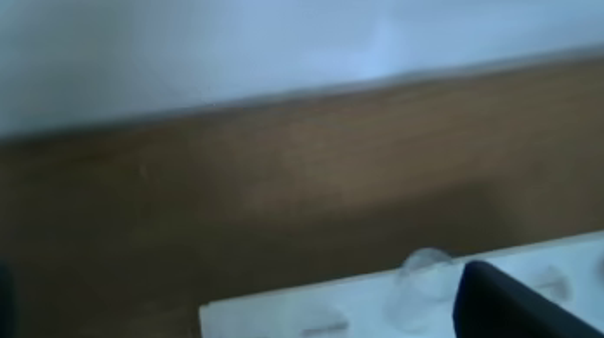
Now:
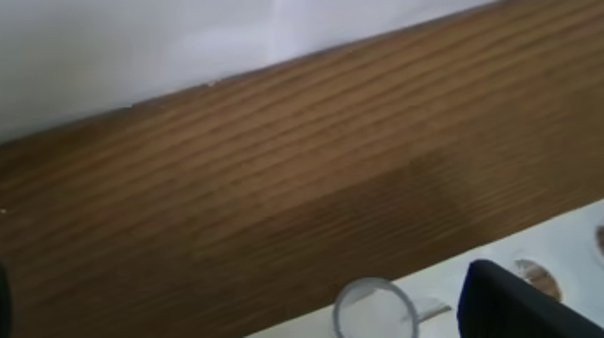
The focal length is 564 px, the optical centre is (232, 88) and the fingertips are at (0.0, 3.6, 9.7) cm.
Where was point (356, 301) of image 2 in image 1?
[418, 267]
